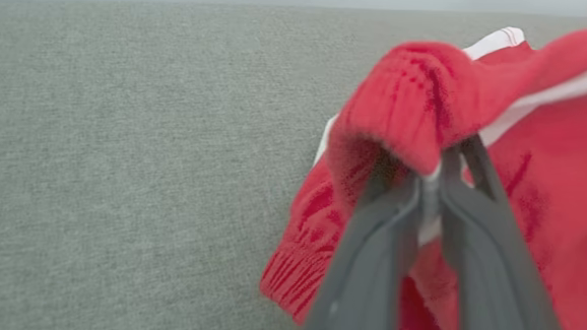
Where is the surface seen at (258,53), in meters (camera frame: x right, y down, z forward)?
(-0.021, -0.070, 0.314)

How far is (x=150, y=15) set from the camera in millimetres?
336

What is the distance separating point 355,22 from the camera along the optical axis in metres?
0.370

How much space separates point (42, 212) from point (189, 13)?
0.183 meters

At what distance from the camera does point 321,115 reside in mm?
274

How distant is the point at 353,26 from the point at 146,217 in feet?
0.716

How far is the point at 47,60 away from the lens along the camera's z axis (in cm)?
28.1

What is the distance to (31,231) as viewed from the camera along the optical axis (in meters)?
0.205

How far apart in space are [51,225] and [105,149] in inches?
1.66

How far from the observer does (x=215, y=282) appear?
0.197 metres

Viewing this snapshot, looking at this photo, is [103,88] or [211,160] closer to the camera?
[211,160]

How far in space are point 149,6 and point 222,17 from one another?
46 millimetres

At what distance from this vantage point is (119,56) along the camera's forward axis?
292mm

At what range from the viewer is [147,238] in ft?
0.679

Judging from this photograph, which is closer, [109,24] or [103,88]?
[103,88]

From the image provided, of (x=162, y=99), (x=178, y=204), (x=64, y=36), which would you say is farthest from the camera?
(x=64, y=36)

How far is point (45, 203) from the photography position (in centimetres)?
21.3

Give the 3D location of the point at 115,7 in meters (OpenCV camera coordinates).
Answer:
(-0.113, -0.103, 0.344)

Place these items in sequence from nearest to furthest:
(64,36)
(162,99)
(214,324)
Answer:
(214,324) → (162,99) → (64,36)

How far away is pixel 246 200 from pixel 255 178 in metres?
0.014

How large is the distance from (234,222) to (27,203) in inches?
2.94

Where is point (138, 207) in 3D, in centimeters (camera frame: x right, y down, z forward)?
(-5.9, 1.6, 21.7)

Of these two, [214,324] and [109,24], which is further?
[109,24]
